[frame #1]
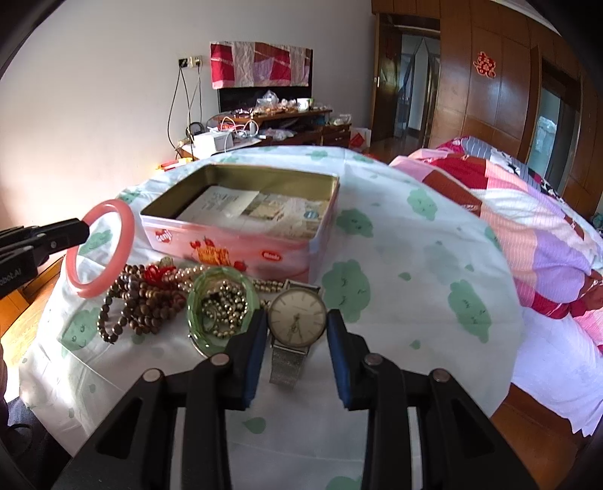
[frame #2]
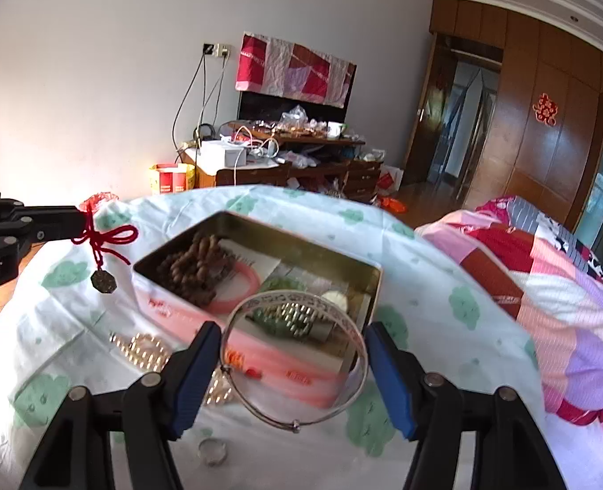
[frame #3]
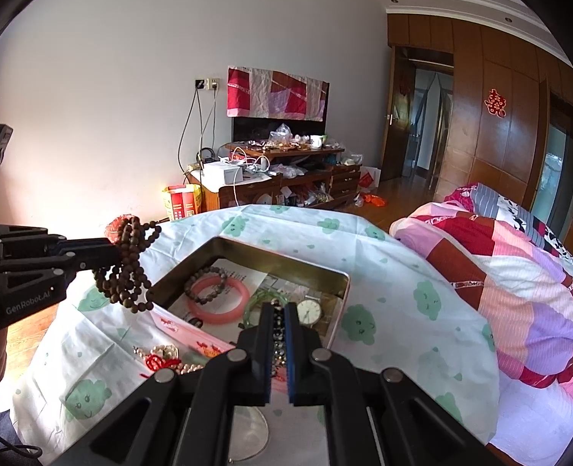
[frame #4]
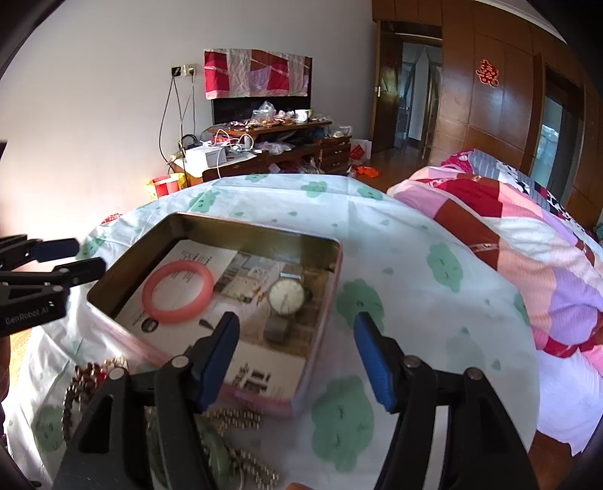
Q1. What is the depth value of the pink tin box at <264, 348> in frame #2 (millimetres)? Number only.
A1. 163

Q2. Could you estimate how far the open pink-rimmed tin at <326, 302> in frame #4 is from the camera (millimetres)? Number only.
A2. 146

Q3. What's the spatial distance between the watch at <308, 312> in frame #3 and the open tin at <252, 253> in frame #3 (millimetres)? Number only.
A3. 115

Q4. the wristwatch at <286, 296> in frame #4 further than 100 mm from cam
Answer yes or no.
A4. Yes.

